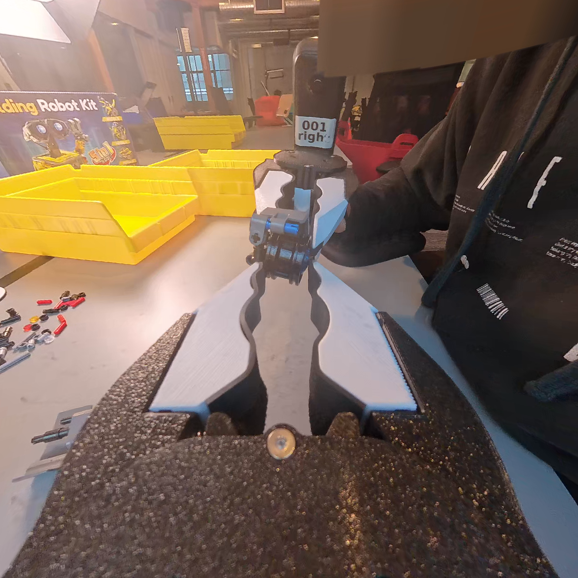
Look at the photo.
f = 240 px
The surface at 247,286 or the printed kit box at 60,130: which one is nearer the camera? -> surface at 247,286
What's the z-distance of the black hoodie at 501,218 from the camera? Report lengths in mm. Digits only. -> 195
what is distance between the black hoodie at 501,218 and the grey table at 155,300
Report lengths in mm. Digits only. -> 367
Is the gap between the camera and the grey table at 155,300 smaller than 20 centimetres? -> Nope
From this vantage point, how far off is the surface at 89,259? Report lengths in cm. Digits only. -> 39
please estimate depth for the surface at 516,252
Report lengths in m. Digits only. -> 0.18
